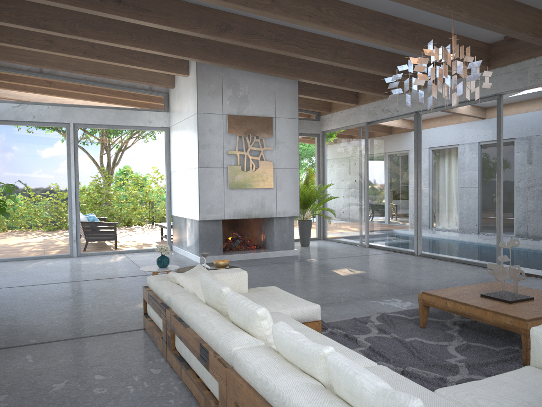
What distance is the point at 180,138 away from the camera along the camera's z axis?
9404 millimetres

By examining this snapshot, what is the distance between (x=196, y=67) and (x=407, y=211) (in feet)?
16.0

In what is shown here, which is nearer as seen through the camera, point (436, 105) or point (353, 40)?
point (353, 40)

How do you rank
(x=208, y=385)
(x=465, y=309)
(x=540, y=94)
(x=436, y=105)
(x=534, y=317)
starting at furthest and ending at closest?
1. (x=540, y=94)
2. (x=436, y=105)
3. (x=465, y=309)
4. (x=534, y=317)
5. (x=208, y=385)

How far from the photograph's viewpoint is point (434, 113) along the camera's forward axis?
28.0 feet

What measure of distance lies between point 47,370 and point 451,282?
202 inches

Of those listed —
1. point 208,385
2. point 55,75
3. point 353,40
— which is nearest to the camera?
point 208,385

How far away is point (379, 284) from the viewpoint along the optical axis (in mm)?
6380

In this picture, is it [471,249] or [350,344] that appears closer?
[350,344]

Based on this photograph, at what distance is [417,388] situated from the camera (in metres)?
2.37

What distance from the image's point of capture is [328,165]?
11.7 m

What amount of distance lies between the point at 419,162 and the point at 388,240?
1.84 meters

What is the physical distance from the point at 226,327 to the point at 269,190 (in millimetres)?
6335

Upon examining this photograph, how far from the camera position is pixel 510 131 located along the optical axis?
11783 millimetres

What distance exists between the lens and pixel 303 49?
7.17 metres

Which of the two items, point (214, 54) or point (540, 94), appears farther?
point (540, 94)

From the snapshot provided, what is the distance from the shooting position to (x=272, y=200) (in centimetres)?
900

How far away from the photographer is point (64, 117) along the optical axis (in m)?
9.31

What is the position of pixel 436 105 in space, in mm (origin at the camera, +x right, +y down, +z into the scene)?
(2930, -1730, 8315)

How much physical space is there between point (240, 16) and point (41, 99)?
4.78 meters

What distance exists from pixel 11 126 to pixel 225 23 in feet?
16.5

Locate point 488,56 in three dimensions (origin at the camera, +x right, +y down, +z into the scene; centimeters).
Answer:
(336, -227, 725)

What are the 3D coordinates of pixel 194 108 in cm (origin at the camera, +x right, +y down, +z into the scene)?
(-138, -172, 848)
